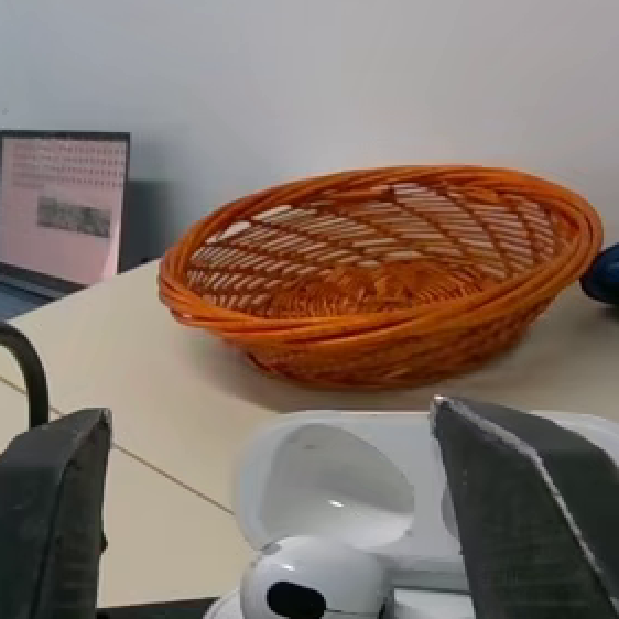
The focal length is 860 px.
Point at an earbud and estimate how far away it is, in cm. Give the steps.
Position in the image: (316, 595)
Opposite edges: (241, 599), (391, 599)
Apparent span = 391 - 241 = 150 px
Physical span ~ 1.9 cm
Distance from the camera = focal length * physical span / apparent span = 860 * 1.9 / 150 = 10.9 cm
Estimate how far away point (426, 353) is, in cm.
46.9
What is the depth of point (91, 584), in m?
0.08
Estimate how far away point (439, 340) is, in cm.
45.8
